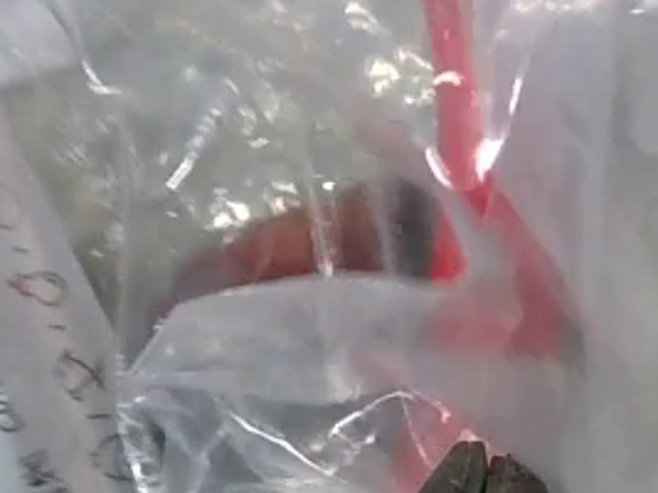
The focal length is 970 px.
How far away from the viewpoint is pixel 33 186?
0.595 ft

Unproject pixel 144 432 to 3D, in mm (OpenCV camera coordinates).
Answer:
(-34, 35, 190)

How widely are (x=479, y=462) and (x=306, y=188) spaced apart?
3.55 inches

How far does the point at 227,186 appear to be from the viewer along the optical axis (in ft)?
0.701

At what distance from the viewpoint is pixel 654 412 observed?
171 mm

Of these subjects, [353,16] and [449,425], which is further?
[353,16]

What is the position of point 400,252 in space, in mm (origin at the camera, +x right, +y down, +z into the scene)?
(15, 1, 198)

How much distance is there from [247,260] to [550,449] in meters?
0.071

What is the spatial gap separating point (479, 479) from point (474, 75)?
9.7 cm

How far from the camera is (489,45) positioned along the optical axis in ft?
0.639

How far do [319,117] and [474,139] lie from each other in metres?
0.037

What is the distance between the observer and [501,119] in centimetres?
19.2

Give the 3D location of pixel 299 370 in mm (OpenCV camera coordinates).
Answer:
(-5, 24, 194)

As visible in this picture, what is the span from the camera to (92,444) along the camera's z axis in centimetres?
18.1

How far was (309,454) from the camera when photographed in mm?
193

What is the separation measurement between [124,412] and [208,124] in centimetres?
6.7

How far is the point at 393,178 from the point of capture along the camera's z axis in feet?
0.672

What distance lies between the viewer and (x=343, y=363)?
0.192 metres

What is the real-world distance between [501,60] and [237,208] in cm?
6.2
